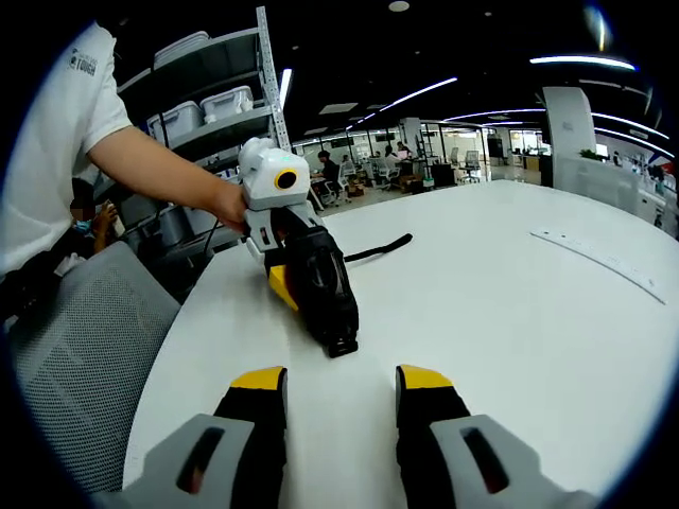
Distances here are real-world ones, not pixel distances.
The distance separating the spot at (176, 348) and the spot at (358, 125) is roughly 611 centimetres.
From the viewpoint of this photo, the spot at (206, 117) is 81 centimetres away.
The camera is separated from the spot at (358, 125) by 507 centimetres.
In this photo, of the spot at (349, 132) and the spot at (327, 368), the one closer to the camera is the spot at (327, 368).
The image puts the spot at (188, 239) at a depth of 110 centimetres.
The spot at (176, 348) lies at roughly 20 centimetres from the camera.
